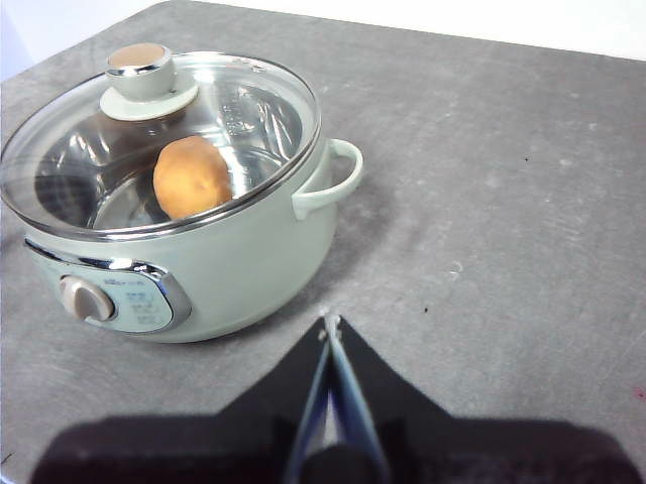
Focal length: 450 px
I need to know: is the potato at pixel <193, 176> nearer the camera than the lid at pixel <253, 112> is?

yes

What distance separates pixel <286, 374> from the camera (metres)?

0.093 meters

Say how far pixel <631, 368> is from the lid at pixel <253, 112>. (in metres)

0.370 meters

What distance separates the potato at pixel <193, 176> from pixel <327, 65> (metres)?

0.419 meters

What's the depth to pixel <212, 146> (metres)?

0.394 meters

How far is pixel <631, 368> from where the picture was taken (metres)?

0.333 meters

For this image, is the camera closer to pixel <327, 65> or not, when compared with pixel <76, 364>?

no

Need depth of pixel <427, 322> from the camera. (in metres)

0.373 meters

